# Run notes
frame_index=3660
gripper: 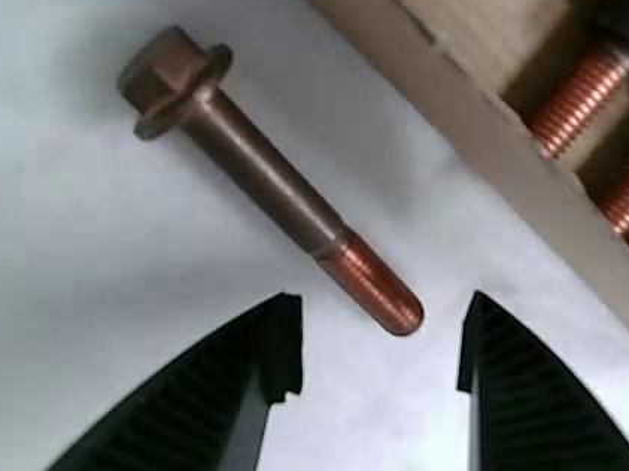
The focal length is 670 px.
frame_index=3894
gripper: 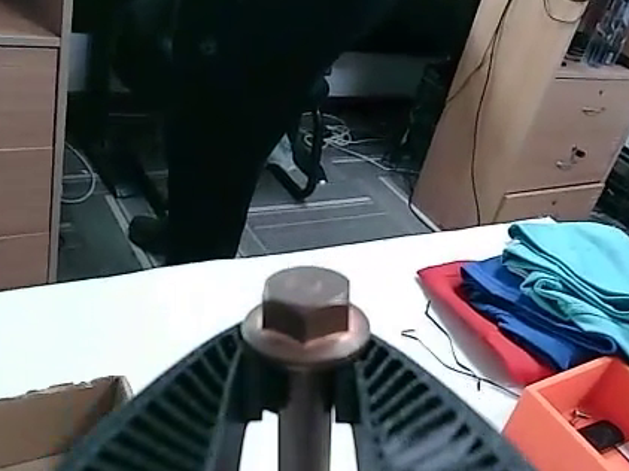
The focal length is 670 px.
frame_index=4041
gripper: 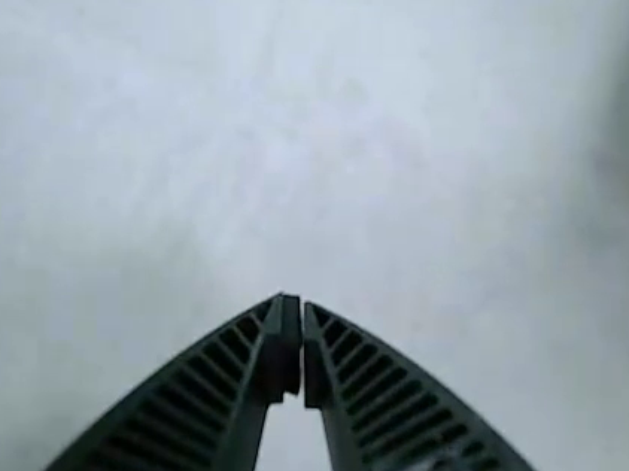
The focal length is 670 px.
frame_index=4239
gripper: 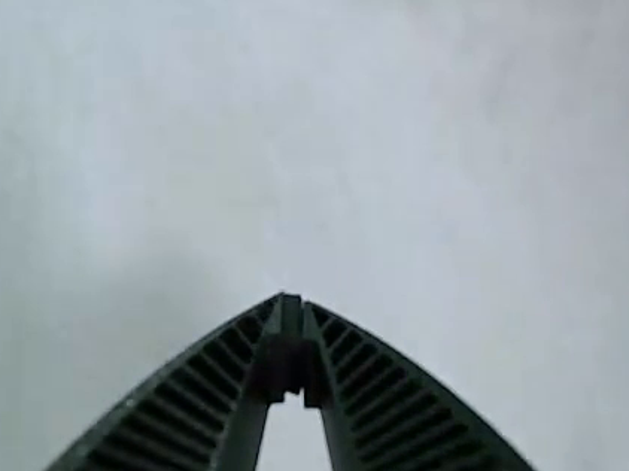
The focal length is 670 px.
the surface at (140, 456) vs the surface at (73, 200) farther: The surface at (73, 200).
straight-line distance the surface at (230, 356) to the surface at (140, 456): 26 mm.
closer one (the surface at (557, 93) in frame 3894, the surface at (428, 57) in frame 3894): The surface at (557, 93) in frame 3894.
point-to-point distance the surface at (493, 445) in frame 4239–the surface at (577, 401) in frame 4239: 95 mm.
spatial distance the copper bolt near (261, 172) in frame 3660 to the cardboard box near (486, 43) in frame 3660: 52 mm.
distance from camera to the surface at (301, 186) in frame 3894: 2534 mm.
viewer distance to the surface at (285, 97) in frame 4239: 201 mm.
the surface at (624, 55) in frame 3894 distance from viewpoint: 2382 mm.
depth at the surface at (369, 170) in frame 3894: 2778 mm.
